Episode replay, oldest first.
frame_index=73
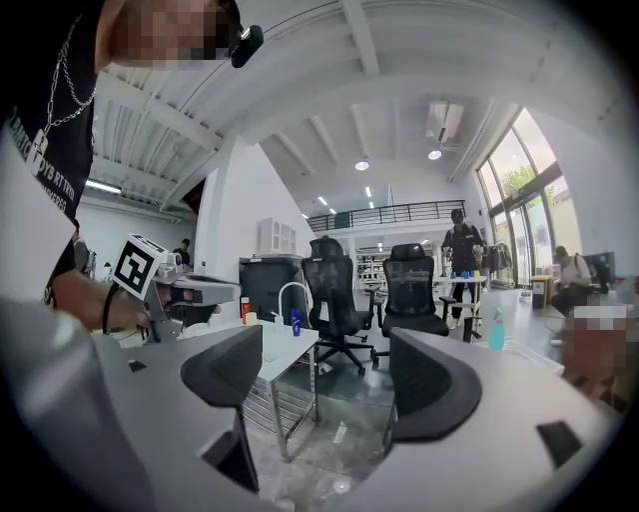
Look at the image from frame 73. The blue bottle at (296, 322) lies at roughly 0.91 m from the camera.
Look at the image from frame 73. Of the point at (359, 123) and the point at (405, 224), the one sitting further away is the point at (405, 224).
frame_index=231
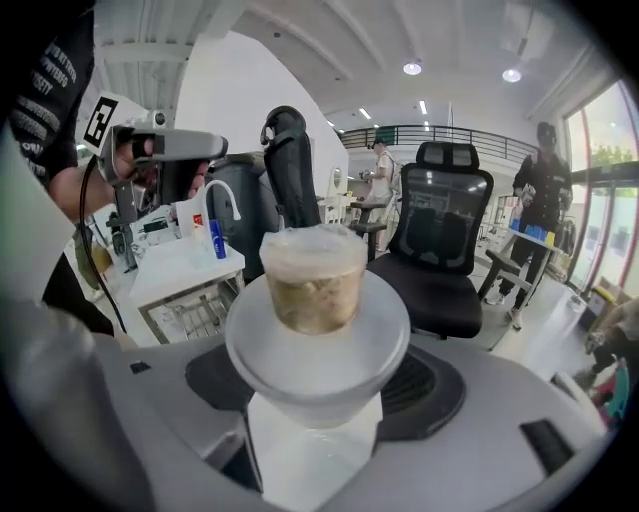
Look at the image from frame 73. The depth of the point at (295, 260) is 1.40 m.
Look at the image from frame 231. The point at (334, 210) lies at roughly 3.65 m from the camera.
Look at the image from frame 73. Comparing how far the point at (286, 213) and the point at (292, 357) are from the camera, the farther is the point at (286, 213).
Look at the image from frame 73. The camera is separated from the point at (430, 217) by 5.53 m.
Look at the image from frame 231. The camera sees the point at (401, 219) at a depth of 0.82 m.
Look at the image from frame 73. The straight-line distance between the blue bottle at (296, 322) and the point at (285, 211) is 3.17 m.
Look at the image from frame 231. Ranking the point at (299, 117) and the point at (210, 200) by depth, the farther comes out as the point at (210, 200).
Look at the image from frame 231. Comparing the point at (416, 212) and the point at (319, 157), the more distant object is the point at (319, 157).
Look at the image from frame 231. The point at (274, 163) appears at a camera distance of 0.69 m.
